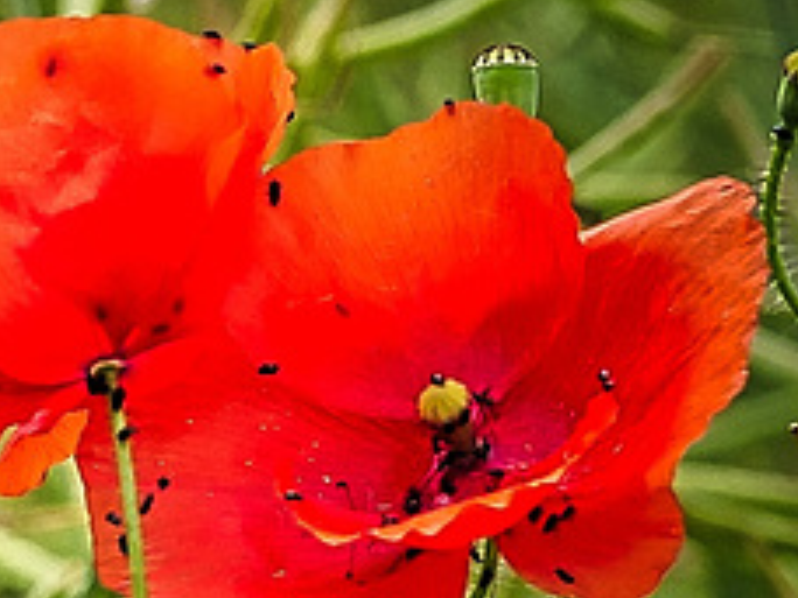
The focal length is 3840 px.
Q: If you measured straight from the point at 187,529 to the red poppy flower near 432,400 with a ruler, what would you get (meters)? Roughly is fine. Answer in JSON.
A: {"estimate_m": 0.03}
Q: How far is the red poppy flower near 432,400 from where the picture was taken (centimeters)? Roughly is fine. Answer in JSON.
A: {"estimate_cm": 38}
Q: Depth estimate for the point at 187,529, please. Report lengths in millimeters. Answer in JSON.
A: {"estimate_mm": 387}
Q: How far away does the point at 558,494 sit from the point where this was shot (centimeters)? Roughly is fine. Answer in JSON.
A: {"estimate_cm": 37}
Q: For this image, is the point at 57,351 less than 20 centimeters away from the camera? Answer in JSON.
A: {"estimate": false}
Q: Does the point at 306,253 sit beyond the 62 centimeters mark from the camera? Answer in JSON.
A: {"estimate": false}
